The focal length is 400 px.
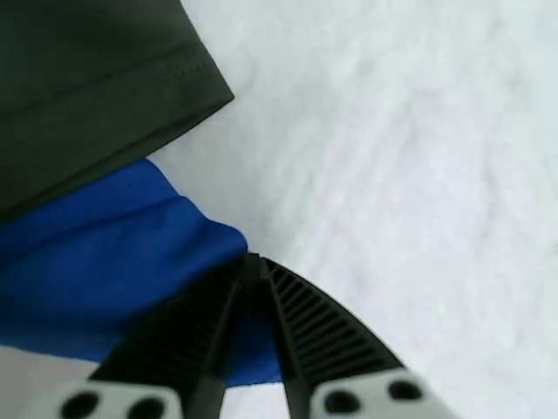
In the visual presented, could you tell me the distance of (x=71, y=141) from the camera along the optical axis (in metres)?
0.095

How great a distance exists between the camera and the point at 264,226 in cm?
12.8

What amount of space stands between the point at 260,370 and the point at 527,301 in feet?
0.295

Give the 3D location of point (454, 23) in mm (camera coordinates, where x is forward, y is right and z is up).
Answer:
(116, 54, 53)

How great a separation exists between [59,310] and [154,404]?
1.66 inches

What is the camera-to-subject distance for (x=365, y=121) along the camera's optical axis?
122mm

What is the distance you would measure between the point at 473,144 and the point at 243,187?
7.2 centimetres

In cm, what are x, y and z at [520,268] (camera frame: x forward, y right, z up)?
(12.9, 8.1, -2.1)

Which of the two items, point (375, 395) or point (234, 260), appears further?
point (234, 260)

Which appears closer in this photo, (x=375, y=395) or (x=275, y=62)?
(x=375, y=395)

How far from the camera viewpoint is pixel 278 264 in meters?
0.118

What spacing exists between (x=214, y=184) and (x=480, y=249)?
3.46 inches

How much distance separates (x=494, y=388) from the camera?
0.136m

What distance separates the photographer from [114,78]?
0.098 metres

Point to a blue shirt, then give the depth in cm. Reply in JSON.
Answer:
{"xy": [97, 271], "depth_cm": 10.1}

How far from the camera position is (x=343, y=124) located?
122 millimetres

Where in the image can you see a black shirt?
(79, 87)

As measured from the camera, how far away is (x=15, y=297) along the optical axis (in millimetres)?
95
